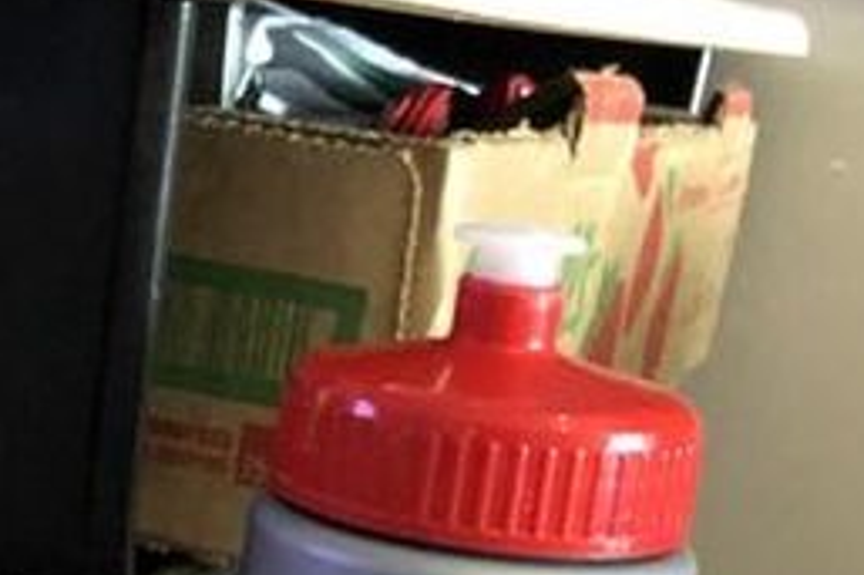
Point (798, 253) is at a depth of 41.9 inches.
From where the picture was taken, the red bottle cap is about 25.2 inches away.
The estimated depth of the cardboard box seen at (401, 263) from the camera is 28.2 inches.
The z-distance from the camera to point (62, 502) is 27.4 inches.
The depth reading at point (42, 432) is 27.3 inches.
